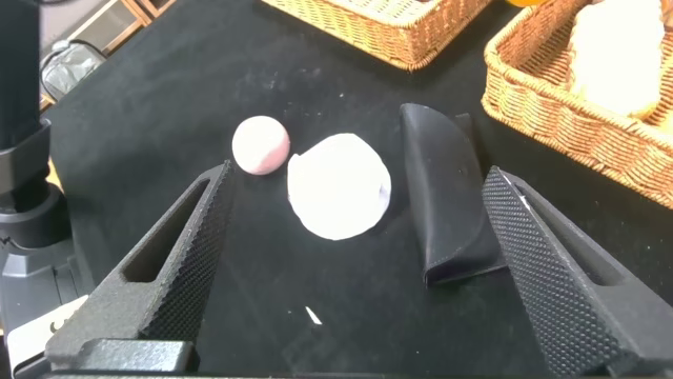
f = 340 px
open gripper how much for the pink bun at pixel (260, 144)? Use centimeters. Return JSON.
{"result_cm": 6.7}

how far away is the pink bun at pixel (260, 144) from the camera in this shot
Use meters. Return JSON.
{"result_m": 0.384}

